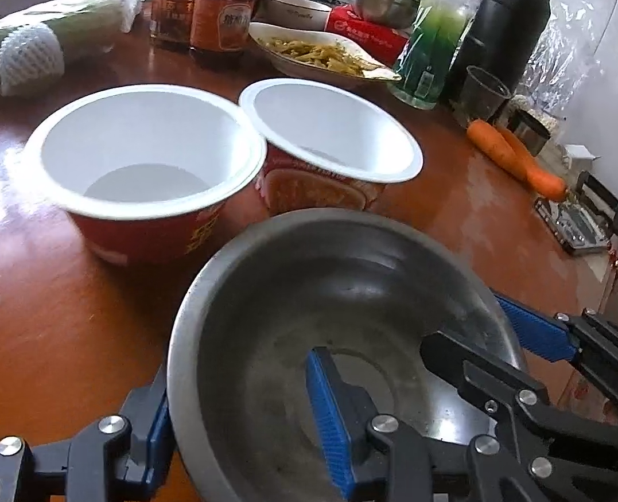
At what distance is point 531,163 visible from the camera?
1.226 ft

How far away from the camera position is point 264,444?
0.382 feet

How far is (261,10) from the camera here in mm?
469

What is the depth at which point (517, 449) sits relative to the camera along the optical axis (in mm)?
77

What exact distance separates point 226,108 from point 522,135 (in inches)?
18.23

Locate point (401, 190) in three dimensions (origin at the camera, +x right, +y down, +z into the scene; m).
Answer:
(0.073, -0.047, 0.266)

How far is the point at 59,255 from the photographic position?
14.2 centimetres

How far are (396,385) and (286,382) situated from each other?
5.4cm

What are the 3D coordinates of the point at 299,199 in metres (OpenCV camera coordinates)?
(-0.005, -0.027, 0.185)

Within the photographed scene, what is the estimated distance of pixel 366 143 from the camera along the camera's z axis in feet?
0.751

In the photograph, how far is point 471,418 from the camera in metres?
0.135

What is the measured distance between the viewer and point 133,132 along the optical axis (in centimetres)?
17.0

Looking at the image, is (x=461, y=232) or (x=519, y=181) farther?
(x=519, y=181)

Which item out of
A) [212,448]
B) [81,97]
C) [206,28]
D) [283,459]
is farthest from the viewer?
[206,28]

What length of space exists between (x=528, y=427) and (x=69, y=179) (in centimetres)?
21.3

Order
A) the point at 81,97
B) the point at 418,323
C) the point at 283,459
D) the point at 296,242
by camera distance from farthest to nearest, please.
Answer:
1. the point at 81,97
2. the point at 418,323
3. the point at 296,242
4. the point at 283,459

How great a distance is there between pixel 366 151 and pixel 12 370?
0.777 feet

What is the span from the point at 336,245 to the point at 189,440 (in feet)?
0.329

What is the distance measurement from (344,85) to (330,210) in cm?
26.2

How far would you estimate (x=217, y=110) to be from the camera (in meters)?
0.168

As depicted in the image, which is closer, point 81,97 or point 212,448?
point 212,448

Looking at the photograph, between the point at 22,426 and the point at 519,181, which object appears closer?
the point at 22,426

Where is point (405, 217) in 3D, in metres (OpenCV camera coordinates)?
(0.069, -0.024, 0.244)
